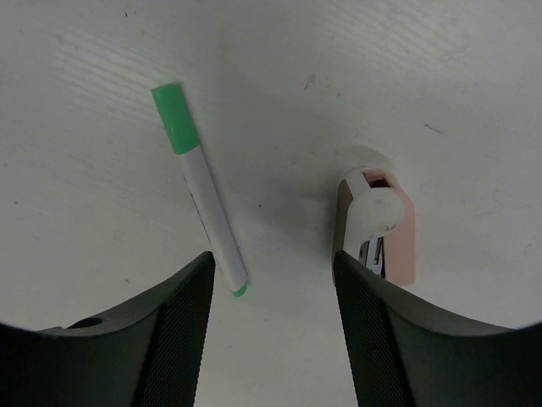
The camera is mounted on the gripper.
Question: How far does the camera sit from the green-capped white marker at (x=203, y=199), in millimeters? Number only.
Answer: 177

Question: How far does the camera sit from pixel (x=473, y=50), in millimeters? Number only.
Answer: 142

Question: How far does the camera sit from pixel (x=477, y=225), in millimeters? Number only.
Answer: 184

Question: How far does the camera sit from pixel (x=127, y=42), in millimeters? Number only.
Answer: 143

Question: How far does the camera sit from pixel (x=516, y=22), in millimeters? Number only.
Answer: 136

